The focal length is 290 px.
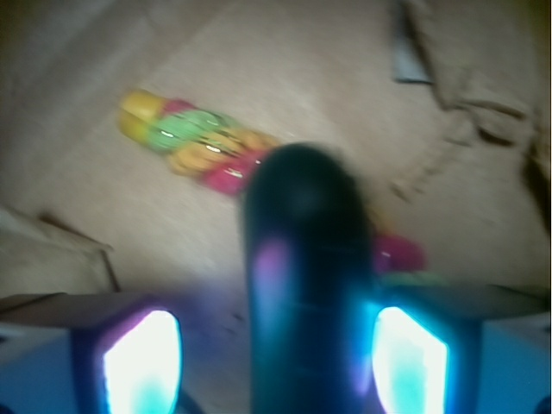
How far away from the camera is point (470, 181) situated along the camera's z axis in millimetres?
68

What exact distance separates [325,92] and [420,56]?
2.6 centimetres

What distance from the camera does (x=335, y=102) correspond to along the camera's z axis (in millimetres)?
72

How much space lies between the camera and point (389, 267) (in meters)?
0.068

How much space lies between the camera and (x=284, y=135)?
7.3 centimetres

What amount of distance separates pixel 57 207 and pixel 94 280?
24mm

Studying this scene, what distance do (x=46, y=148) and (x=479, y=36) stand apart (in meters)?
0.121

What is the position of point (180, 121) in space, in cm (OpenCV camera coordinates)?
(-2.0, -2.2, 6.9)

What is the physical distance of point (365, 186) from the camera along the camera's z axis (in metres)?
0.071

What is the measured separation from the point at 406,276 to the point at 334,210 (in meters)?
0.028

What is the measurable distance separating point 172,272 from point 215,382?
0.104 ft

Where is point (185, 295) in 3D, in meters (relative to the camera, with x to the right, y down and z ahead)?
(-0.020, 0.023, 0.076)

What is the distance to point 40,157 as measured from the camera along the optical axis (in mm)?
79

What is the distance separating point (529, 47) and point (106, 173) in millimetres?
118

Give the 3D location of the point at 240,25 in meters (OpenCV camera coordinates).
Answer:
(-0.006, -0.050, 0.074)

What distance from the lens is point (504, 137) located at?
0.215 ft

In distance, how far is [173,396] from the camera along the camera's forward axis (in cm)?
7.4

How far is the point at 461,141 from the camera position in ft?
0.221
